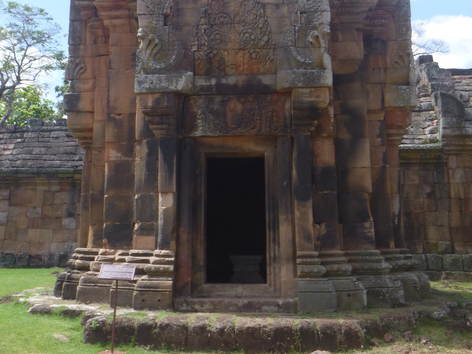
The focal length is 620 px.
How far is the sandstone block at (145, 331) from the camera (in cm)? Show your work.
Edge pixels: (145, 317), (145, 346)
True size ≈ 31.0 cm
Size in pixels = 346 − 317 = 29 px
Depth = focal length × true size ÷ size in pixels = 620 × 31.0 ÷ 29 = 662.8 cm
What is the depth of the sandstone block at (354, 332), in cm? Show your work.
Edge pixels: (352, 319), (352, 348)
True size ≈ 30.6 cm
Size in pixels = 348 − 319 = 29 px
Depth = focal length × true size ÷ size in pixels = 620 × 30.6 ÷ 29 = 654.2 cm
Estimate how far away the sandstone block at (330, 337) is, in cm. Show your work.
Edge pixels: (331, 318), (331, 351)
True size ≈ 34.1 cm
Size in pixels = 351 − 318 = 33 px
Depth = focal length × true size ÷ size in pixels = 620 × 34.1 ÷ 33 = 640.7 cm
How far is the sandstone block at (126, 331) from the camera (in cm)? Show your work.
Edge pixels: (125, 315), (125, 344)
True size ≈ 30.4 cm
Size in pixels = 344 − 315 = 29 px
Depth = focal length × true size ÷ size in pixels = 620 × 30.4 ÷ 29 = 649.9 cm
